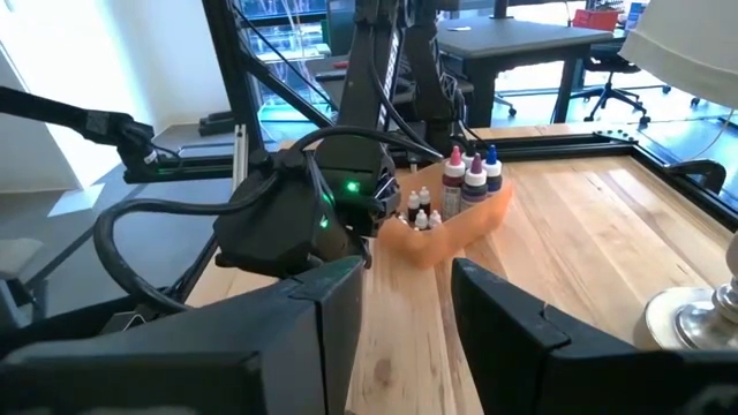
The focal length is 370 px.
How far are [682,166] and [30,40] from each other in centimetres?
329.6

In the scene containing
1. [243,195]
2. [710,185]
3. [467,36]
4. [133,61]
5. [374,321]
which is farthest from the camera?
[133,61]

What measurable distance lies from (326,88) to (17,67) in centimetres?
239.8

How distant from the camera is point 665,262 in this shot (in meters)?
0.460

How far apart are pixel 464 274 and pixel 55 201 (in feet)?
10.752

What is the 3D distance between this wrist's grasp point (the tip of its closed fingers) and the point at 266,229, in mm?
121

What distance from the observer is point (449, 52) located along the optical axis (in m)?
1.005

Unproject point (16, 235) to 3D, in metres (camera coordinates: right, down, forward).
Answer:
(-2.126, 0.166, 2.179)

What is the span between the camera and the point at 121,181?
2691 millimetres

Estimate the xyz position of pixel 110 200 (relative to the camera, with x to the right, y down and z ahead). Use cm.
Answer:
(-178.1, -5.1, 246.5)

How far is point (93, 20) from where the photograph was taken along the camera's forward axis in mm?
2798

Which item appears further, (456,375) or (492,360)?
(456,375)

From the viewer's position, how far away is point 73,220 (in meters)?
2.284

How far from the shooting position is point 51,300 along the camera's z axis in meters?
1.687

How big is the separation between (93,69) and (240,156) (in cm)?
298.0

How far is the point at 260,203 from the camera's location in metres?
0.216

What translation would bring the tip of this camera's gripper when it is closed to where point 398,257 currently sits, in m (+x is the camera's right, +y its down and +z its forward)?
(0.018, 0.049, 0.397)

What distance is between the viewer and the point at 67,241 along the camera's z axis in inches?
82.23

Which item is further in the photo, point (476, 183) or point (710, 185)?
point (710, 185)

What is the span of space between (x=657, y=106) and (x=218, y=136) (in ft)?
12.421

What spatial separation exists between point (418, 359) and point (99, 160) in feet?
10.726

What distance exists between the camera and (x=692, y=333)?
1.065 feet

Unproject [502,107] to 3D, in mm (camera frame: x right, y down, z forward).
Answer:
(1123, -897, 3342)

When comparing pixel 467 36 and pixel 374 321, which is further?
pixel 467 36

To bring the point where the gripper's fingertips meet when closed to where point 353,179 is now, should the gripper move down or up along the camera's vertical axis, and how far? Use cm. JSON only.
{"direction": "up", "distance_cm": 4.0}

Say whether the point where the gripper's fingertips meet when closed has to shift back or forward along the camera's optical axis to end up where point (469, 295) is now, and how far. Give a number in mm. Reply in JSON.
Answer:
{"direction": "back", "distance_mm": 21}

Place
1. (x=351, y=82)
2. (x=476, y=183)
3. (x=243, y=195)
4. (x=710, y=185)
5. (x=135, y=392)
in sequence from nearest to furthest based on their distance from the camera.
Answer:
1. (x=135, y=392)
2. (x=243, y=195)
3. (x=351, y=82)
4. (x=476, y=183)
5. (x=710, y=185)
